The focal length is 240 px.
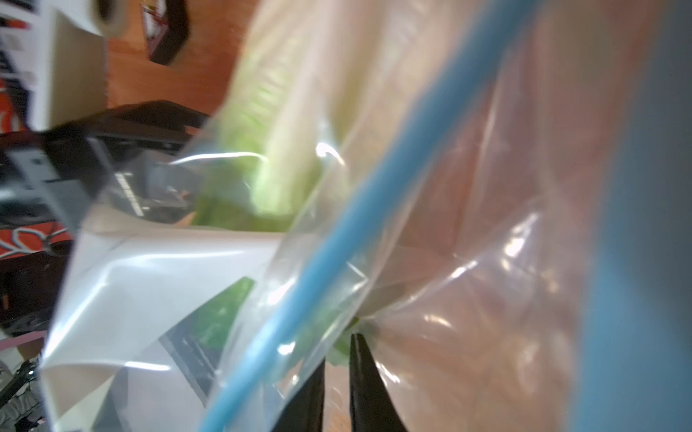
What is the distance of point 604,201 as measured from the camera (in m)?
0.095

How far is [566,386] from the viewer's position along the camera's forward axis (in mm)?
106

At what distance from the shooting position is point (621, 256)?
0.094 metres

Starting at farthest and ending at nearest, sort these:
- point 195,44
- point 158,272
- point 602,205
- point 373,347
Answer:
point 195,44
point 373,347
point 602,205
point 158,272

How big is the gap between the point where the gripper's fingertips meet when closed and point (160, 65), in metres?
0.402

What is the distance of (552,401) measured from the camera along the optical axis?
0.110 metres

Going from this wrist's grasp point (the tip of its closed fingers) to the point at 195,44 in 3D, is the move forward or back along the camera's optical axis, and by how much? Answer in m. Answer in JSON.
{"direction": "forward", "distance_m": 0.173}

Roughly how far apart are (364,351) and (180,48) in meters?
0.360

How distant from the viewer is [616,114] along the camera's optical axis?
3.58 inches

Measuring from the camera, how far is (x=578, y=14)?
0.094 m

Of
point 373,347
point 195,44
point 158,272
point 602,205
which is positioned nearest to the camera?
point 158,272

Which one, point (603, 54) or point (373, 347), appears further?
point (373, 347)

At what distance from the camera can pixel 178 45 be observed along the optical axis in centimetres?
28.2

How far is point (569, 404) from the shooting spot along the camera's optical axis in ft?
0.348

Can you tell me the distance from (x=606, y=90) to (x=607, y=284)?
7.1cm

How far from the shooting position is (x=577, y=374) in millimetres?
104

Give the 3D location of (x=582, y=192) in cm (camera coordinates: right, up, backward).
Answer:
(9.9, 0.7, -9.8)

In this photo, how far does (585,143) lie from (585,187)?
0.016m

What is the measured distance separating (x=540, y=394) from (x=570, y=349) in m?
0.026

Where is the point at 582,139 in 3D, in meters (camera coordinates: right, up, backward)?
(0.098, 0.027, -0.097)

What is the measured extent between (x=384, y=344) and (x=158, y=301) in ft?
0.416

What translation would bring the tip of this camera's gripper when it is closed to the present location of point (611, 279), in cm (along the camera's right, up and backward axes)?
(10.8, 2.5, -0.1)

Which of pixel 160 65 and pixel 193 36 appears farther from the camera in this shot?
pixel 160 65

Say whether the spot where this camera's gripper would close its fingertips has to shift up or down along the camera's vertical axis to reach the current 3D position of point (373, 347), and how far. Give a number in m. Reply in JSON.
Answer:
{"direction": "down", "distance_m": 0.033}

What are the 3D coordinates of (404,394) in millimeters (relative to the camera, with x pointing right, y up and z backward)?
(41, -105, -149)
